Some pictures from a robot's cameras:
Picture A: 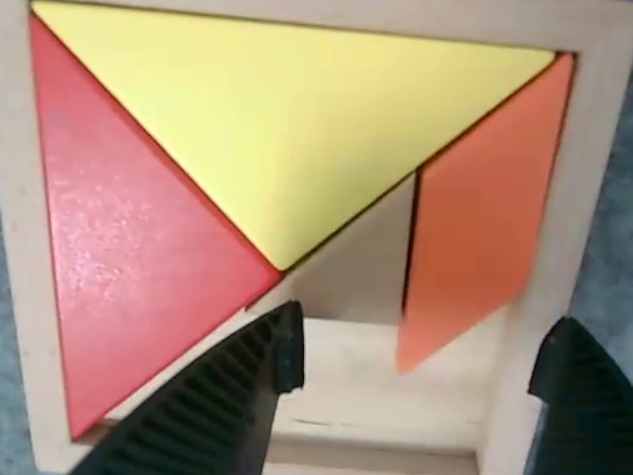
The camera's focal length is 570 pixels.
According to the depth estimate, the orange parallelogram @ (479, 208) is 0.120 metres from the camera.
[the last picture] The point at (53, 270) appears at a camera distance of 0.131 metres.
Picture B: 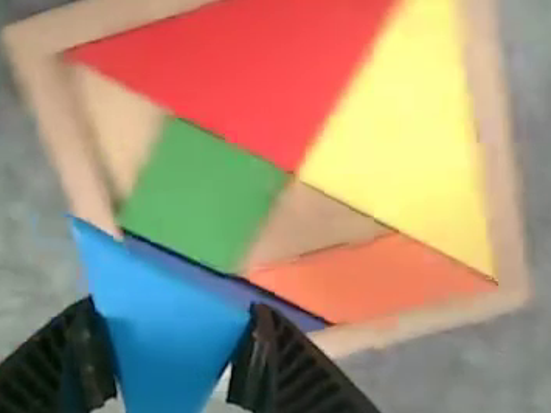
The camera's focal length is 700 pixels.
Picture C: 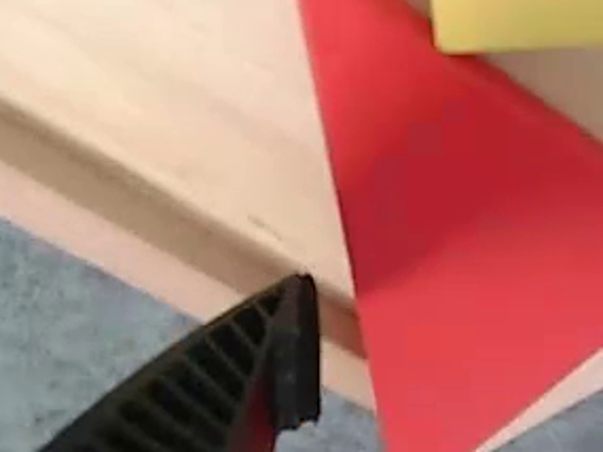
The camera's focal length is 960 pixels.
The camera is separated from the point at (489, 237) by 0.131 metres.
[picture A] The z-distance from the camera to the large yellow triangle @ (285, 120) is 0.116 metres.
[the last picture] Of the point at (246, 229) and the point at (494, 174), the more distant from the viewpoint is the point at (246, 229).
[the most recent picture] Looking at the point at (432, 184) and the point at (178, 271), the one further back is the point at (178, 271).
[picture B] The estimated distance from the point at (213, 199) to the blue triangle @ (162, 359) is 0.089 metres.
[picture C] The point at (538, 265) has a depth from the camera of 0.134 metres.
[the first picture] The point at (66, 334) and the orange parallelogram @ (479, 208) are 0.100 metres apart.
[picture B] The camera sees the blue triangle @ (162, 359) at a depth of 0.120 metres.
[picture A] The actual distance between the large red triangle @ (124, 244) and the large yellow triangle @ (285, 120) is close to 0.046 metres.
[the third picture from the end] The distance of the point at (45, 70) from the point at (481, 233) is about 0.095 metres.
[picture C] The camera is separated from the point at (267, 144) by 0.136 metres.
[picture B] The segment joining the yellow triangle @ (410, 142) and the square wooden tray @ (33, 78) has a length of 0.107 metres.
